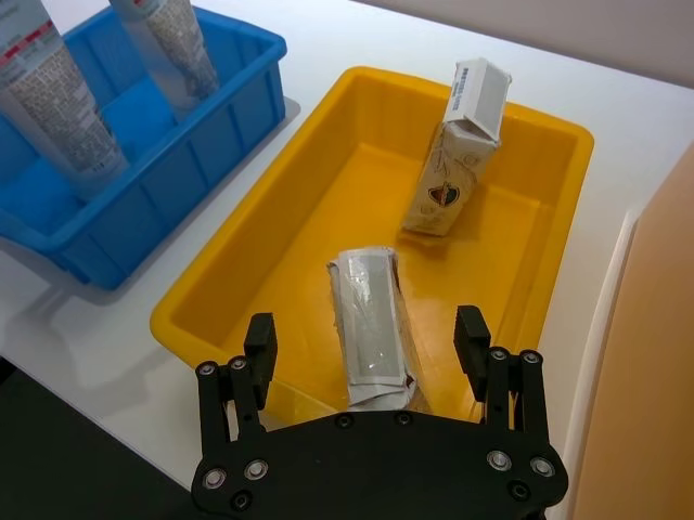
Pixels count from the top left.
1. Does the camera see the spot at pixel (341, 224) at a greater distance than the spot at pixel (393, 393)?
yes
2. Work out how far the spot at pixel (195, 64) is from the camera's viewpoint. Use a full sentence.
The spot at pixel (195, 64) has a depth from the camera of 0.330 m.
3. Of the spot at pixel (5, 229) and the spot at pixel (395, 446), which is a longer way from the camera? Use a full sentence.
In terms of distance to the camera, between the spot at pixel (5, 229) and the spot at pixel (395, 446) the larger belongs to the spot at pixel (5, 229).
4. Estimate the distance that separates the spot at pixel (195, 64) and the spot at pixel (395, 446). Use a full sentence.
In the real scene, the spot at pixel (195, 64) and the spot at pixel (395, 446) are separated by 0.325 m, point to point.
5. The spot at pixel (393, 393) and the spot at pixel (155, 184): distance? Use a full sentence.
The direct distance between the spot at pixel (393, 393) and the spot at pixel (155, 184) works out to 0.227 m.
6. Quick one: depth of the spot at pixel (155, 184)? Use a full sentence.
The spot at pixel (155, 184) lies at roughly 0.292 m from the camera.
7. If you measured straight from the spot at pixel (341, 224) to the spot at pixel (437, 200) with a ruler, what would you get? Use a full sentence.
The 3D distance between the spot at pixel (341, 224) and the spot at pixel (437, 200) comes to 0.082 m.
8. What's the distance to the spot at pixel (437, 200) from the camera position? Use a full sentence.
The spot at pixel (437, 200) is at a depth of 0.275 m.
